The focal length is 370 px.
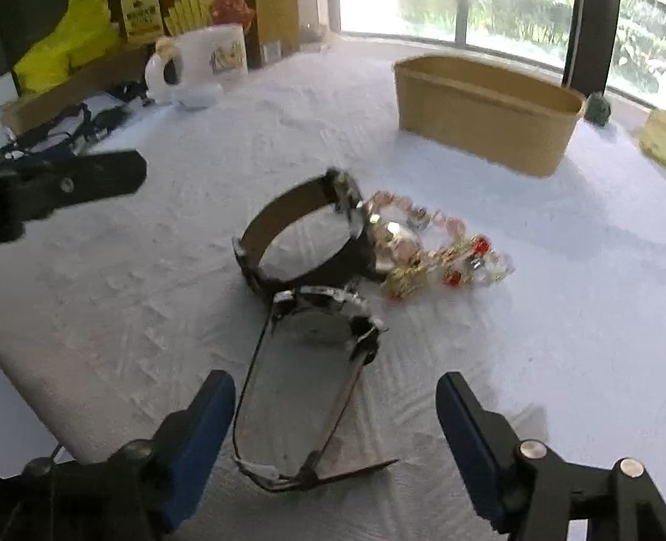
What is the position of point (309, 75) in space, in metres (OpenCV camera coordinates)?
(-0.031, -0.260, 0.440)

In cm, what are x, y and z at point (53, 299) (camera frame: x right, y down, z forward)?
(-17.1, 1.7, 17.7)

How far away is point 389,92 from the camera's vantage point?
382 millimetres

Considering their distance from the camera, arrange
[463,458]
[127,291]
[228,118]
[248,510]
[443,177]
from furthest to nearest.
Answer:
[228,118], [443,177], [127,291], [248,510], [463,458]

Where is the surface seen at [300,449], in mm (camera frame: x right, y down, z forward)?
(-12, 65, 121)

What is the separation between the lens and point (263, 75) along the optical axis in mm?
455

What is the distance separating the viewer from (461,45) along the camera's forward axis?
1656 millimetres

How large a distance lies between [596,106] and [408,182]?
32.0 centimetres

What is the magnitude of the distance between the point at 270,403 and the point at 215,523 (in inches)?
2.07

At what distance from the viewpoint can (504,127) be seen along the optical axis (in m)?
0.23

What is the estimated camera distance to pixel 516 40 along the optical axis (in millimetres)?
1502

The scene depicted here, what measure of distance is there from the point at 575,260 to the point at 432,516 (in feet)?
0.53

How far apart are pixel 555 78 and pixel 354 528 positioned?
2027 millimetres

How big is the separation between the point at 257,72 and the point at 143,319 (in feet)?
1.44

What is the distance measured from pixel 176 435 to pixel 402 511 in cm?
7.9

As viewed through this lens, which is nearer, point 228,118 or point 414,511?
point 414,511

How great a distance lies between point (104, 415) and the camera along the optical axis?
128 millimetres

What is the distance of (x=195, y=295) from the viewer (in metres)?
0.18

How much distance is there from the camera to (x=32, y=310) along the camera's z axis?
17.1 cm

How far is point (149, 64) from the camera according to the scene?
1.139 feet

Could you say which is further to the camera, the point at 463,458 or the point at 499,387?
the point at 499,387

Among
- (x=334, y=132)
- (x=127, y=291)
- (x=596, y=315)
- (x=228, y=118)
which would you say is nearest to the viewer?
(x=596, y=315)

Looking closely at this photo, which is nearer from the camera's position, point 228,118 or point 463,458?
point 463,458
